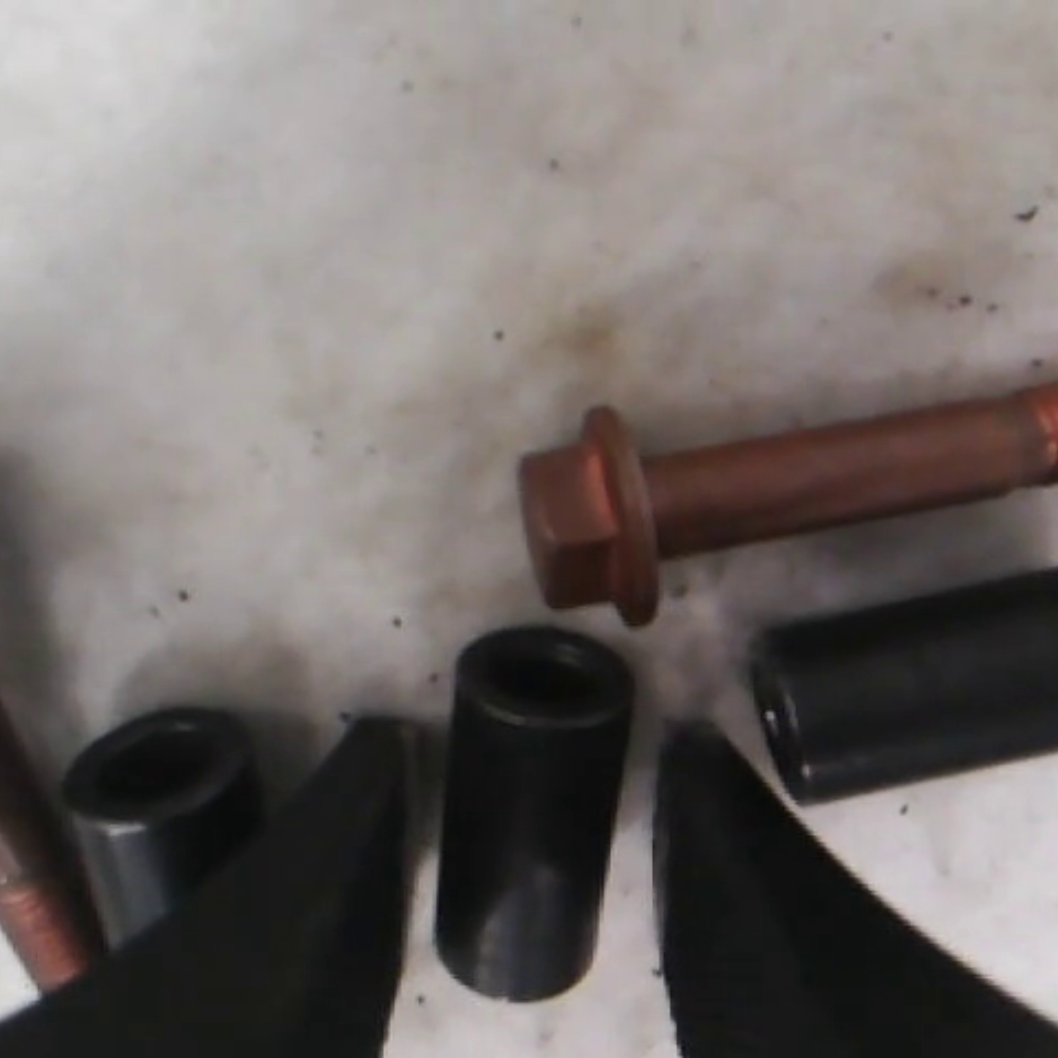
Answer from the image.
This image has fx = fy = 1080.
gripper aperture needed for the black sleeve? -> approximately 0.018 metres
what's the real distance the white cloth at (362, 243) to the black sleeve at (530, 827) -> approximately 0.057 metres
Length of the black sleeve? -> approximately 0.039 metres
